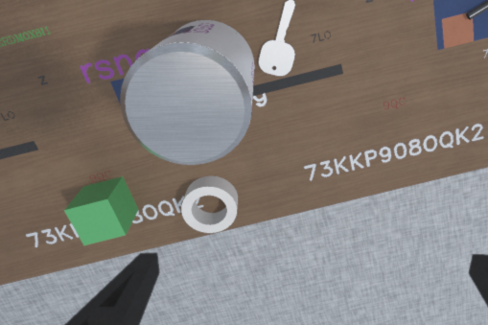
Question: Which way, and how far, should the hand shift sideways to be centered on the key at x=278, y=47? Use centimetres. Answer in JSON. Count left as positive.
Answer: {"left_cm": 1.3}

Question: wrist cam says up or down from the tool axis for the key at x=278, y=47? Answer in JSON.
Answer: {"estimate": "up"}

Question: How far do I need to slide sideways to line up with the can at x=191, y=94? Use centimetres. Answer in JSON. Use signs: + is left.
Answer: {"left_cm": 6.0}

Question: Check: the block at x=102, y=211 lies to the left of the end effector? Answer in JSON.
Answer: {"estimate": true}

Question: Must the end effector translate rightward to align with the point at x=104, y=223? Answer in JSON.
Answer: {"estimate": false}

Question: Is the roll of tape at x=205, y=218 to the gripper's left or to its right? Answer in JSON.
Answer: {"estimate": "left"}

